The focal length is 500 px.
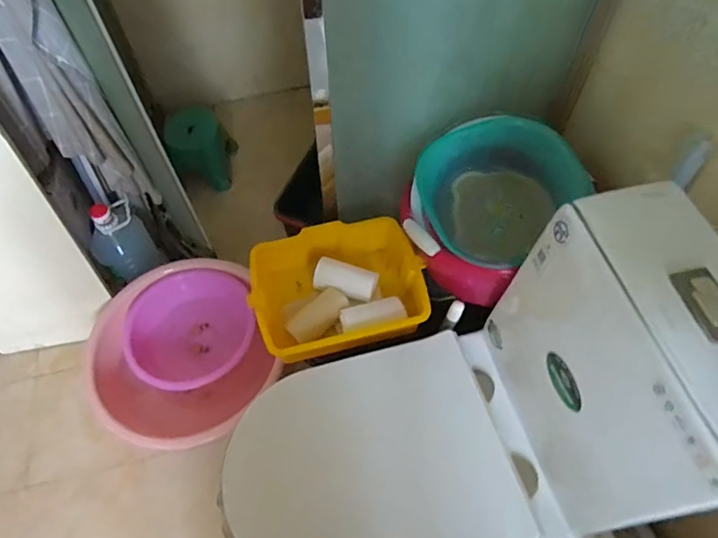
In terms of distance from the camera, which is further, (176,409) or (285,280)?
(176,409)

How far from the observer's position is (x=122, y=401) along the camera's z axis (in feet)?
4.106

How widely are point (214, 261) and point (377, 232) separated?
0.505m

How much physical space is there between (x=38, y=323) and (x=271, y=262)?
0.808 metres

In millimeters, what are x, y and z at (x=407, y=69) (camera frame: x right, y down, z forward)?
(79, -338, 864)

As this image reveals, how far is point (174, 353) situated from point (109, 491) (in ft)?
1.192

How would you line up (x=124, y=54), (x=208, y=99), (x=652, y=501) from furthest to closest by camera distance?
1. (x=208, y=99)
2. (x=124, y=54)
3. (x=652, y=501)

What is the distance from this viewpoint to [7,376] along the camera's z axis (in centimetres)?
131.4

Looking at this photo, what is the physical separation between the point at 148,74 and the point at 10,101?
761mm

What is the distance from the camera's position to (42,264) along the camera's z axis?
1.277 meters

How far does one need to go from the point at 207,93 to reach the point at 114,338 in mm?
1022

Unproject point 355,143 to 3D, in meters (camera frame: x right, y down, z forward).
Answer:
(-0.010, -0.241, 0.965)

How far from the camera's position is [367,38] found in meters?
0.801

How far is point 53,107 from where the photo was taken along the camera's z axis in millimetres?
1067

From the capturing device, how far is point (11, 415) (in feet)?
4.157

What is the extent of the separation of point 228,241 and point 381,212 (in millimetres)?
654

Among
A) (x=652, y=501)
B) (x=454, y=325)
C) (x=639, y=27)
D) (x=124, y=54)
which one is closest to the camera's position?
(x=652, y=501)

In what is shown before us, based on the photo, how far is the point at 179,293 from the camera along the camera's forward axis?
1279 mm

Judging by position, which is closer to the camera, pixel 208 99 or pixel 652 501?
pixel 652 501

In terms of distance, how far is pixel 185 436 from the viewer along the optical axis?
1.254 m

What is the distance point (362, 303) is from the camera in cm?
97.7

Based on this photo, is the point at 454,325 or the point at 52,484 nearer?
the point at 454,325

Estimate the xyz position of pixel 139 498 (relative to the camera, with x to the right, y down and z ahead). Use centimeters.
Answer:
(-53.9, 56.0, 116.9)
